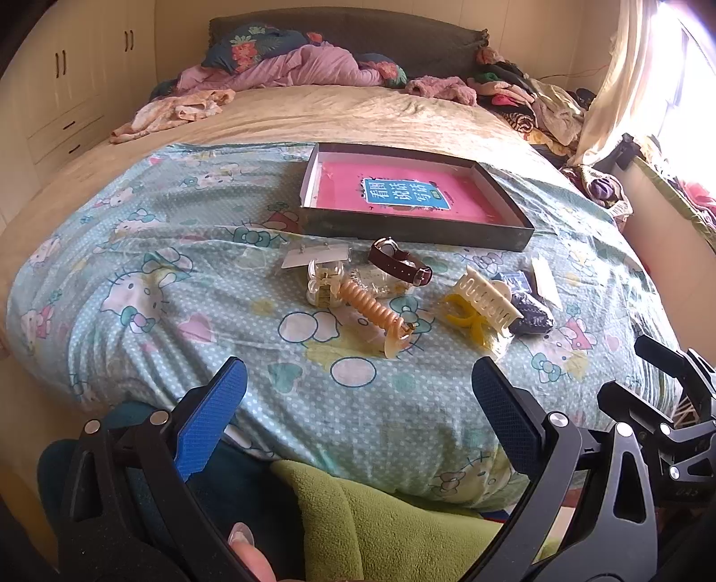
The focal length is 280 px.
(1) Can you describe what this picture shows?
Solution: Black gripper arms with blue pads reach toward a bed covered with a light blue cartoon-print sheet, where a shallow box with a pink inside sits behind a few small accessories.
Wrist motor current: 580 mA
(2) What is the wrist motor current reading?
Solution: The wrist motor current is 580 mA.
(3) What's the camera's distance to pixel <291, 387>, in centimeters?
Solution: 19.9 cm
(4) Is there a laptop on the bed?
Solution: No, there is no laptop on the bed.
